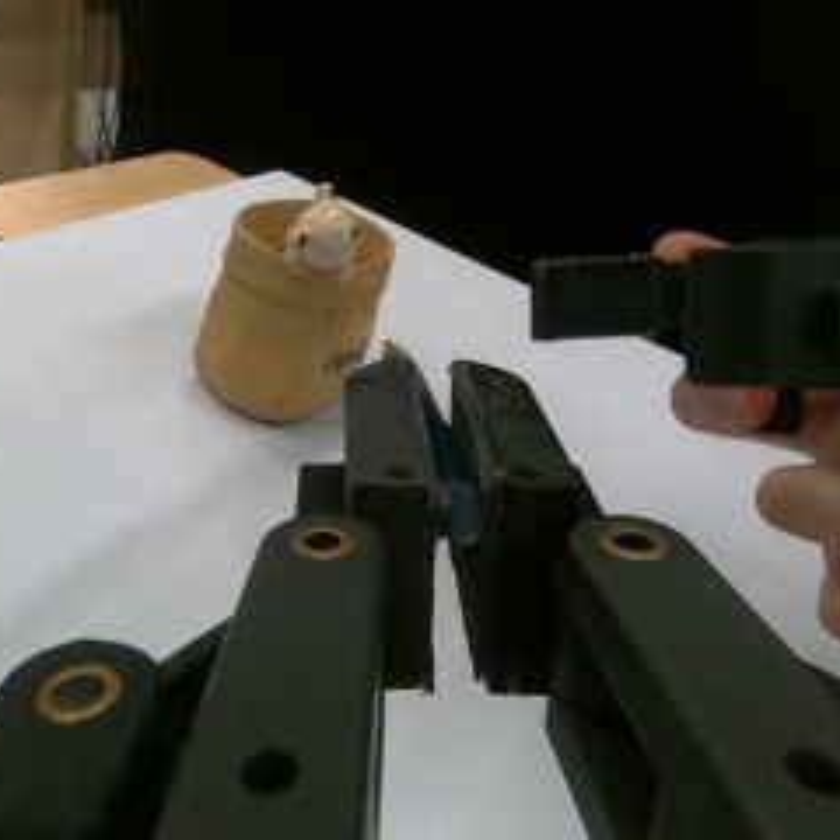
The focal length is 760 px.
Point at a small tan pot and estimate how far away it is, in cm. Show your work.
Pixel: (292, 316)
Edge pixels: (213, 285), (369, 337)
Apparent size = sqrt((369 - 213)**2 + (337 - 285)**2) = 164 px
Physical size ~ 7.2 cm
Depth = focal length * physical size / apparent size = 760 * 7.2 / 164 = 33.4 cm
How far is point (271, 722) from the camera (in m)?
0.054
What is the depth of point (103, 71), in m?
1.767
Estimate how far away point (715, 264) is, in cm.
14.3
